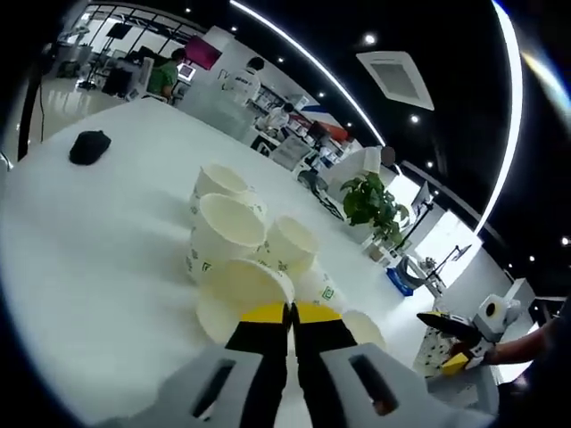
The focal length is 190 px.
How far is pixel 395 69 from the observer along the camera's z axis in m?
1.495

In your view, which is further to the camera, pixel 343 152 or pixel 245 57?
pixel 343 152

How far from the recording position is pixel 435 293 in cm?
225.6

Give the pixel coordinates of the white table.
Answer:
[80,267]

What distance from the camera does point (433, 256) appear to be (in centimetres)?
411.6

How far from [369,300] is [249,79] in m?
2.384

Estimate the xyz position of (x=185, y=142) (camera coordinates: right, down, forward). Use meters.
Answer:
(-0.314, -0.215, 0.478)

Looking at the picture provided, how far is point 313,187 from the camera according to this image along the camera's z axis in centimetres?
115.4

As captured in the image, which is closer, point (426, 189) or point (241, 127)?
point (241, 127)

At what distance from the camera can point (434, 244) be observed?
13.814 feet

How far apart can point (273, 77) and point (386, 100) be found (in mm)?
2965

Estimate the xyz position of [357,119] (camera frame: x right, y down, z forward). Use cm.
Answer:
(210.1, -289.8, 507.1)

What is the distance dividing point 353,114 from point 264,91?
2.712m

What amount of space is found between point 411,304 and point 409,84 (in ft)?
7.890

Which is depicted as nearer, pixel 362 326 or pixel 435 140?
pixel 362 326

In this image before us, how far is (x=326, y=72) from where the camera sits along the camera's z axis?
303.7cm

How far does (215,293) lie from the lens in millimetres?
128

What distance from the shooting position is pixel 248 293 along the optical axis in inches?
4.94
